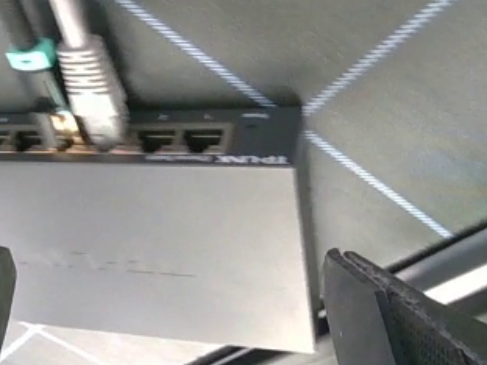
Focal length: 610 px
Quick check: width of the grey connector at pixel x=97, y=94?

roughly 1.5 centimeters

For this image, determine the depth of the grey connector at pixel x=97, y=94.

roughly 17.4 centimeters

